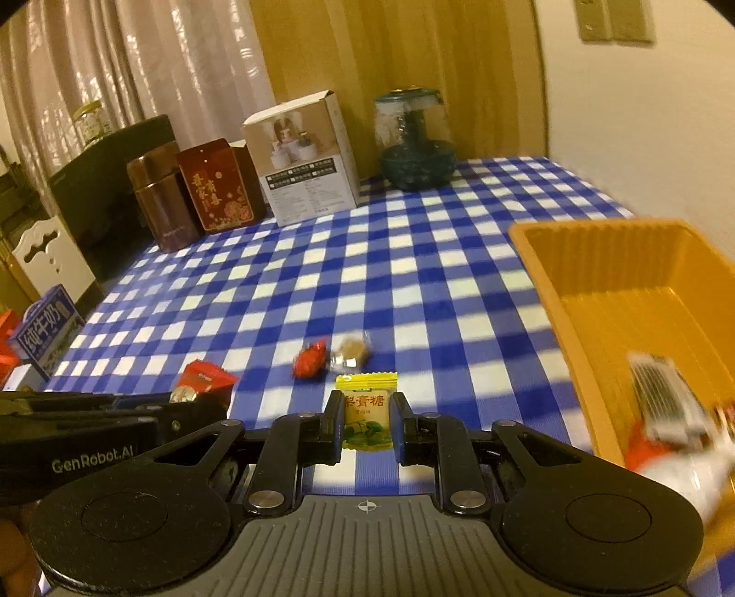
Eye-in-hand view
Checking: how far is the small red wrapped candy at (310, 361) from my camera right now? Give it in cm. -> 26.1
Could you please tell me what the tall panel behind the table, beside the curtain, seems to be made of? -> It seems to be made of wood.
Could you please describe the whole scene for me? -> A black gripper holds a small yellow packet above a table with a blue and white checked cloth. A few small wrapped items lie on the cloth, and an orange bin with some packets in it stands on the right. Boxes, a metallic brown flask and a clear container with a dark base are towards the back.
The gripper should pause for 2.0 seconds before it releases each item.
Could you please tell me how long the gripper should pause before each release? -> 2.0 seconds
how far away is the orange bin at (643, 294) from the camera in this shot
Give it in cm. -> 24.7
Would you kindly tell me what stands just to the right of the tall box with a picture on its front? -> A clear container with a dark teal base
How far does the camera sit from the yellow candy packet at (368, 413)? Give it in cm. -> 13.5
